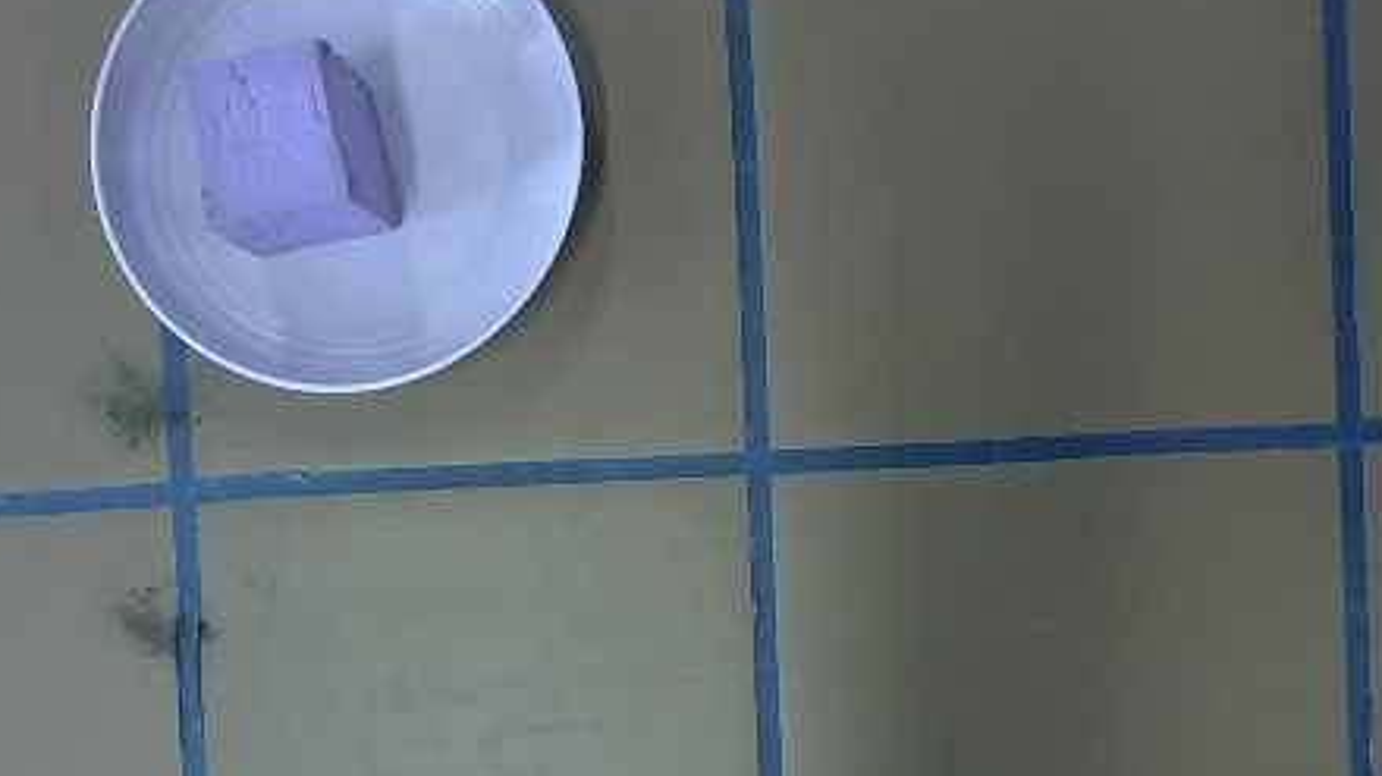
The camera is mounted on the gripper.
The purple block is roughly 7.3 cm across.
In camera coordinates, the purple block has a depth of 54.1 cm.
